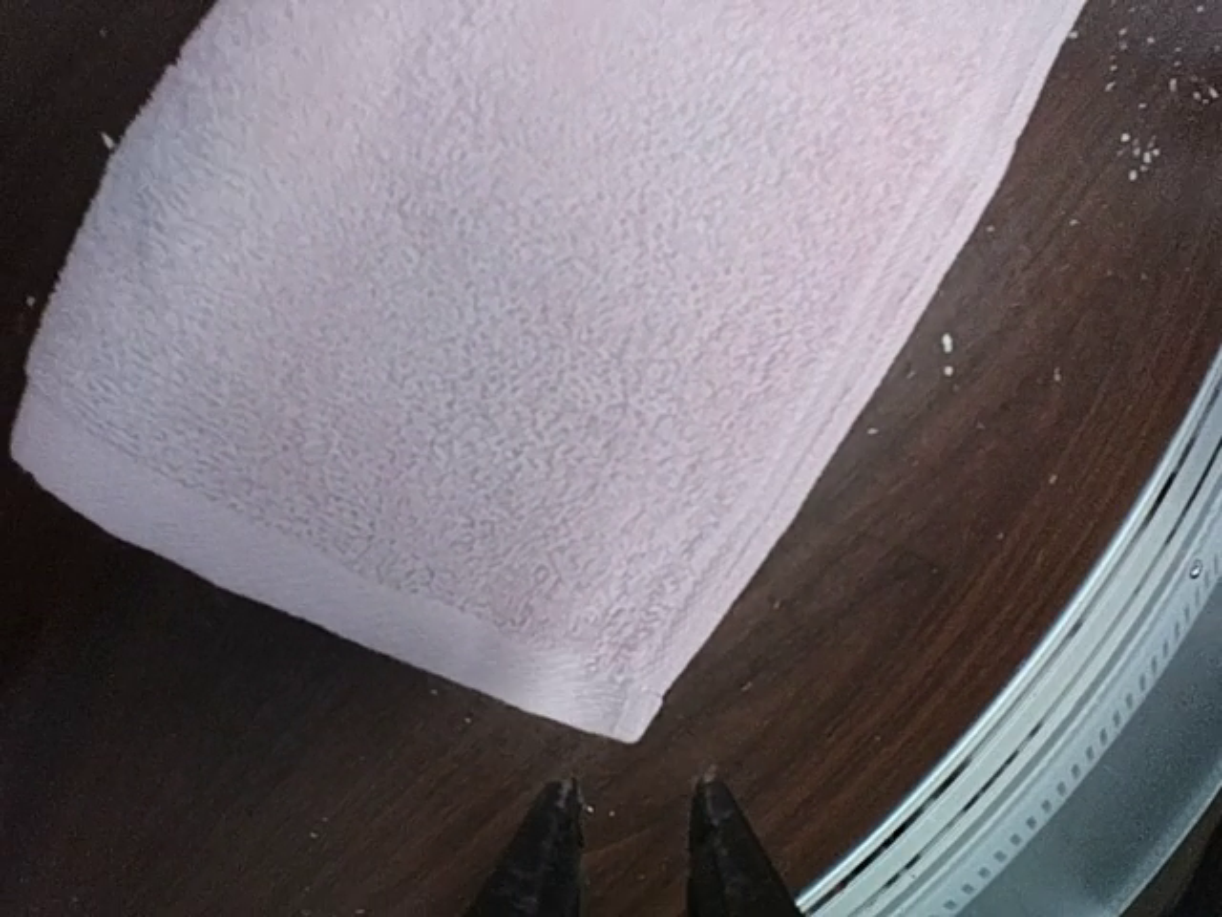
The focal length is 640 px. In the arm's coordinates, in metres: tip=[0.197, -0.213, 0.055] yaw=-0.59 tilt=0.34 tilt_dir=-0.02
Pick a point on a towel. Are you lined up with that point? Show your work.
Towel: pixel (535, 344)
Going straight down, the gripper lands at: (569, 664)
Gap right in the picture ≈ -0.006 m
Gap up in the picture ≈ 0.070 m
Picture right, in the arm's axes = (cos(yaw), sin(yaw)) = (cos(-0.59), sin(-0.59)) = (0.831, -0.556)
Picture up, in the arm's axes = (-sin(yaw), cos(yaw)) = (0.556, 0.831)
Move = gap right × picture right + gap up × picture up = -0.006 × (0.831, -0.556) + 0.070 × (0.556, 0.831) = (0.034, 0.062) m
Target = tip + move = (0.197, -0.213) + (0.034, 0.062) = (0.231, -0.151) m
Distance to move = √(0.034² + 0.062²) = 0.071 m
Lined up (within 0.02 m)? 0.071 ≥ 0.02, so no
